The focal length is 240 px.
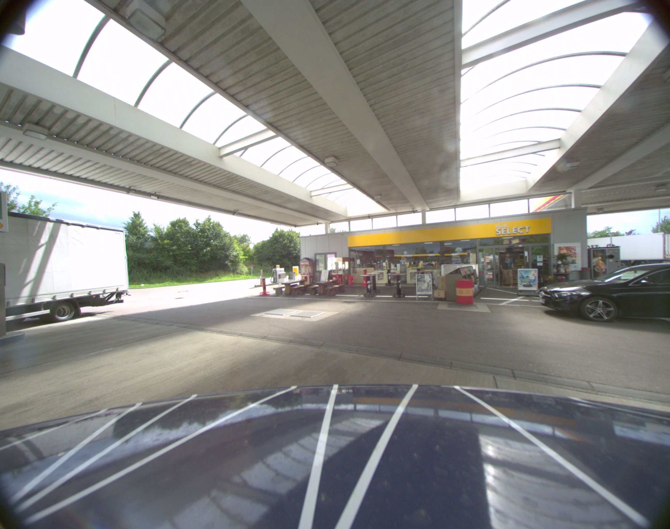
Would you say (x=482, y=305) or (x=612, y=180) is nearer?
(x=482, y=305)

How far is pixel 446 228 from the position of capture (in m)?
14.3

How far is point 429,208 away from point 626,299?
32.5 ft

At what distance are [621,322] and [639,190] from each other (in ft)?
37.5

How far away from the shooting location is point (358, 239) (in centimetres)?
1694

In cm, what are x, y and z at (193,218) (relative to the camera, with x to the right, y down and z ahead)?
(-1878, -638, 3106)

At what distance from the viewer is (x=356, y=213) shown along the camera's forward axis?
53.7 feet

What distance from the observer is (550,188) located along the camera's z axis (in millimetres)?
11257

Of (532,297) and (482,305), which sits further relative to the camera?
(532,297)

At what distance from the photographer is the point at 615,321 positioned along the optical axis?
5.81 metres

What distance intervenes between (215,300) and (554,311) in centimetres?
1570

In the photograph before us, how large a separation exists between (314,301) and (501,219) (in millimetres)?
11165

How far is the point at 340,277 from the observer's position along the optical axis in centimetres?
1652

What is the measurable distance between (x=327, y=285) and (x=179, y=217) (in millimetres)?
26176

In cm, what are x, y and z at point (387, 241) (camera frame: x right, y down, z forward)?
(345, -173, 1598)

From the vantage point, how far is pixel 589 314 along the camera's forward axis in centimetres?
600

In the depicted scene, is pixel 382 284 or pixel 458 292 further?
pixel 382 284

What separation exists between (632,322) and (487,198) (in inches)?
344

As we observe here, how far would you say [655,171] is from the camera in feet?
30.5

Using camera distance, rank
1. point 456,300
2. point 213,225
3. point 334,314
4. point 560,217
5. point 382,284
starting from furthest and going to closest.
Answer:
point 213,225, point 382,284, point 560,217, point 456,300, point 334,314

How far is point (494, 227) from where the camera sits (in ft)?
43.0

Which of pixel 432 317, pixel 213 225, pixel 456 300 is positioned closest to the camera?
pixel 432 317

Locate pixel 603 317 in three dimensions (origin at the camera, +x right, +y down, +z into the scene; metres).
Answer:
(6.60, 1.24, 5.82)
